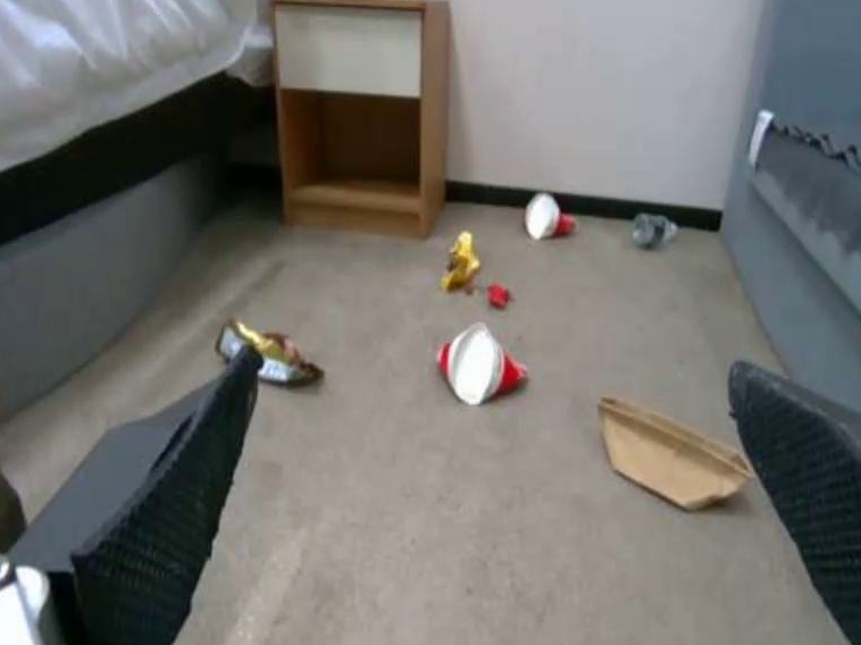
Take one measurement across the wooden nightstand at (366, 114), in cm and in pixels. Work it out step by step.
Physical size ~ 43.2 cm
Endpoints: (278, 113), (447, 116)
Size in the image = sqrt((447 - 278)**2 + (116 - 113)**2) = 169 px
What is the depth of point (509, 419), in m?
0.86
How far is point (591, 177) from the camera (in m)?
1.59
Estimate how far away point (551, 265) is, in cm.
134.7
